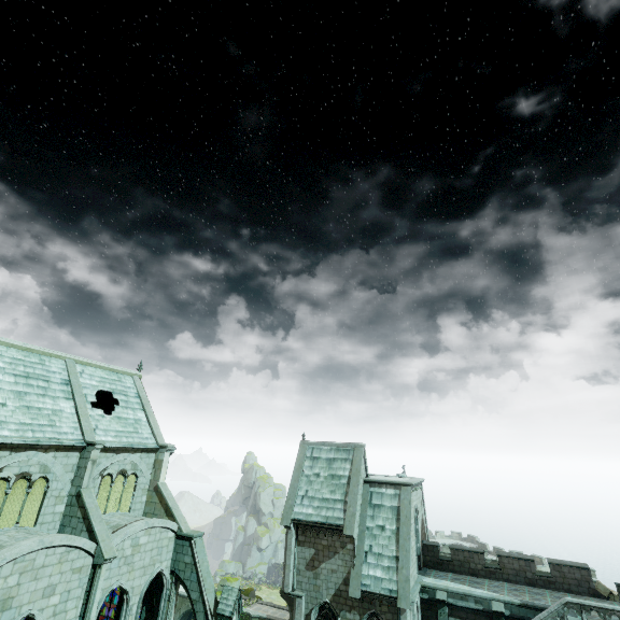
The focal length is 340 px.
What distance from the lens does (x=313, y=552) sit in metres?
24.3

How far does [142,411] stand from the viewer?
28155mm

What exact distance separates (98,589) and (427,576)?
69.2 ft

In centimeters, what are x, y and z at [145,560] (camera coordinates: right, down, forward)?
(-973, 1489, 2102)

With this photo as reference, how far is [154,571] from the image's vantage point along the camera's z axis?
21.4 meters

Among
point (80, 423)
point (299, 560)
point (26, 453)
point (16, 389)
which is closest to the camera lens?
point (26, 453)

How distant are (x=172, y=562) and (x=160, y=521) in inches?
116

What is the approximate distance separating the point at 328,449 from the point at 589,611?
56.0 feet

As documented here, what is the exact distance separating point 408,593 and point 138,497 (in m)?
18.8

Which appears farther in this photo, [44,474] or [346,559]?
[346,559]

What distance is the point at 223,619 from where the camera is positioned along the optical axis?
20.3 meters

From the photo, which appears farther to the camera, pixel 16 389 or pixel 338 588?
pixel 338 588

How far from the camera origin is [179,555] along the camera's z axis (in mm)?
22535

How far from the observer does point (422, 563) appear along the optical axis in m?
26.8

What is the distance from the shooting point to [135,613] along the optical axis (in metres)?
20.1

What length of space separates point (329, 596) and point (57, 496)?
58.8ft

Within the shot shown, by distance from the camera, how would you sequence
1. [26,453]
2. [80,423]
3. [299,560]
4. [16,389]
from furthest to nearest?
[299,560]
[80,423]
[16,389]
[26,453]

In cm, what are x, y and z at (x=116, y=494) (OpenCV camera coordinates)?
(-1458, 1397, 2664)

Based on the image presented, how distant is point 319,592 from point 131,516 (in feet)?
43.6

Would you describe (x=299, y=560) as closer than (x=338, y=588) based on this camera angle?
No

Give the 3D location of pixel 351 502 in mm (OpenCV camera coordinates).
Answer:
(2955, 13513, 24541)

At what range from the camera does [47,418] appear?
2105 cm

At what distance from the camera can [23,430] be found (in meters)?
19.3
